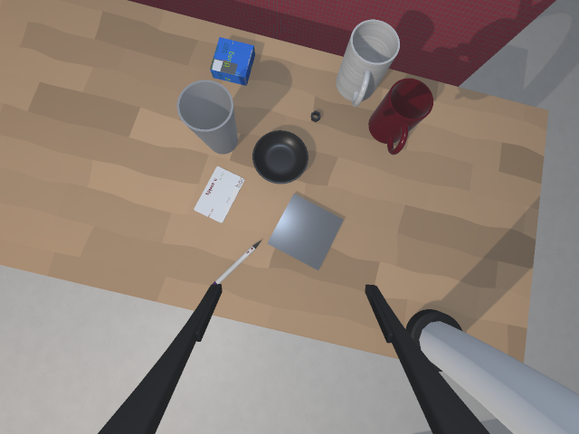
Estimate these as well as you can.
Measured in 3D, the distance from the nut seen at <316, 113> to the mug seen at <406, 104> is 15.6 cm.
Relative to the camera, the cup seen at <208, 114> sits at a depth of 37.4 cm.
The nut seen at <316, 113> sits 42.3 cm from the camera.
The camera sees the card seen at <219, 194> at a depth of 40.1 cm.
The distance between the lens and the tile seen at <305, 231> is 39.5 cm.
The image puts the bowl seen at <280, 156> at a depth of 41.1 cm.
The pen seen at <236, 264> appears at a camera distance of 38.1 cm.
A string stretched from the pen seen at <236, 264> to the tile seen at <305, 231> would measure 12.5 cm.
